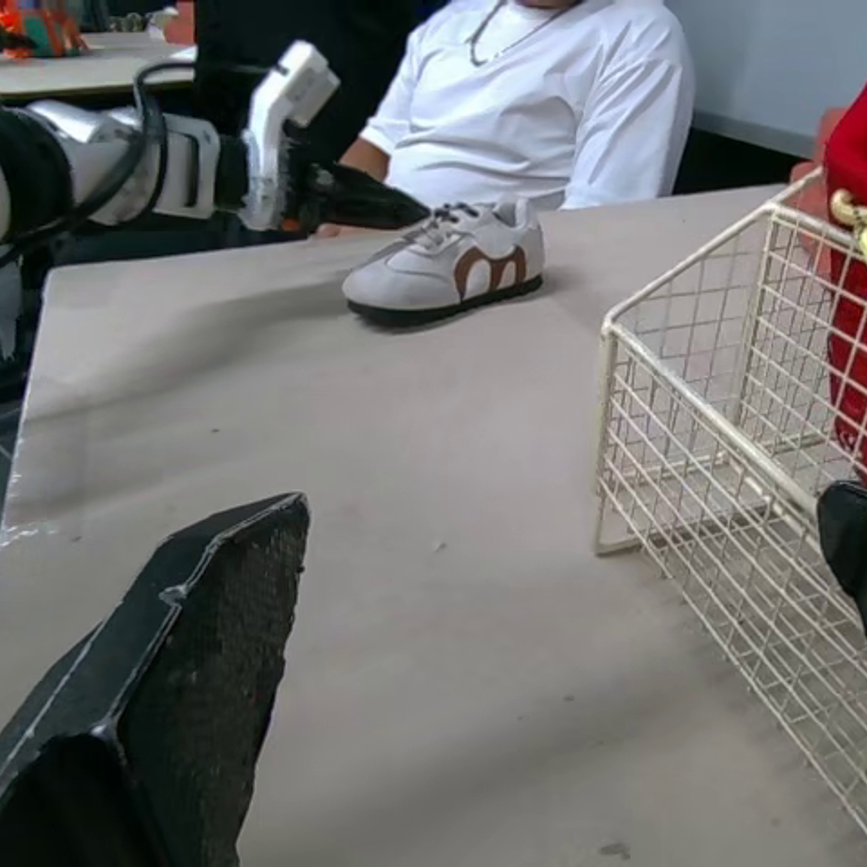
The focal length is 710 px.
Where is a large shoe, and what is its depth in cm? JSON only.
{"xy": [470, 257], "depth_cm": 49.0}
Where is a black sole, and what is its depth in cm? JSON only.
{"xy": [387, 316], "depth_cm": 48.5}
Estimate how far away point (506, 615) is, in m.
0.274
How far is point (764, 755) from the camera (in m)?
0.226
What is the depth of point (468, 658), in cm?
25.7
